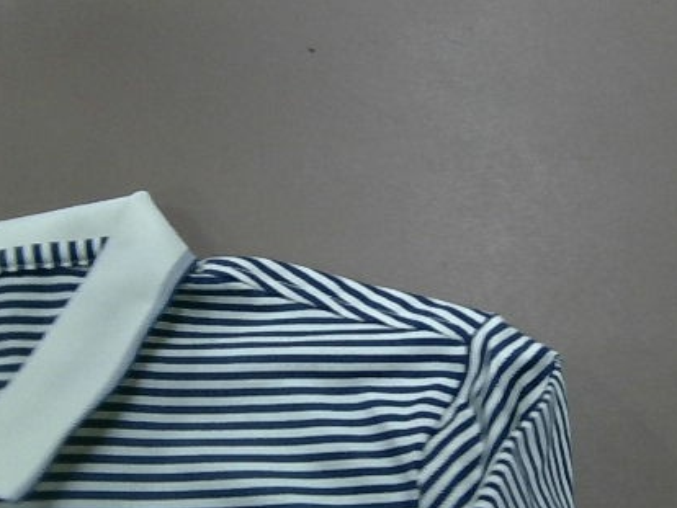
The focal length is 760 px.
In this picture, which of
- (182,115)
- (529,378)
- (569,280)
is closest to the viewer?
(529,378)

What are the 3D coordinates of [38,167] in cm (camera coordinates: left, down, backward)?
(13.1, -3.8, -34.2)

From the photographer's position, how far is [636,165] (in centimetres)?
31.9

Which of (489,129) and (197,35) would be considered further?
(197,35)

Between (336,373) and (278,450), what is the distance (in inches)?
1.37

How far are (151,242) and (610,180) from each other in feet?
0.627

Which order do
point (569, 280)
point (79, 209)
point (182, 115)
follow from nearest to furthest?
point (569, 280) < point (79, 209) < point (182, 115)

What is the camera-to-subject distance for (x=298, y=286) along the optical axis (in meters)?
0.299

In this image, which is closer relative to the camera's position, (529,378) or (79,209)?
(529,378)

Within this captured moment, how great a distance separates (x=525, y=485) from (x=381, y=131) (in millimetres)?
178

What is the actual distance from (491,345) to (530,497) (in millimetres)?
72

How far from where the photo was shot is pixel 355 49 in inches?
14.19

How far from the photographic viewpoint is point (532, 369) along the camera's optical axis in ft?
0.872

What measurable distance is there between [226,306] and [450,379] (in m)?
0.092

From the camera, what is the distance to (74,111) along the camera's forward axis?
0.355 meters

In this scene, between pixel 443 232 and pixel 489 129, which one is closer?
pixel 443 232

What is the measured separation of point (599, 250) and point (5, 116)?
0.269 metres

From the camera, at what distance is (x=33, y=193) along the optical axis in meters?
0.335

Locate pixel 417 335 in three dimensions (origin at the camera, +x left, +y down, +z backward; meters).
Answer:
(-0.030, 0.031, -0.281)

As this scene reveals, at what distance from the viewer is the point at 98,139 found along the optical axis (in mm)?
346

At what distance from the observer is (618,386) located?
274 millimetres

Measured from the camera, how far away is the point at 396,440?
26.8cm

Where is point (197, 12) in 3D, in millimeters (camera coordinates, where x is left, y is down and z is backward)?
(68, -118, -378)
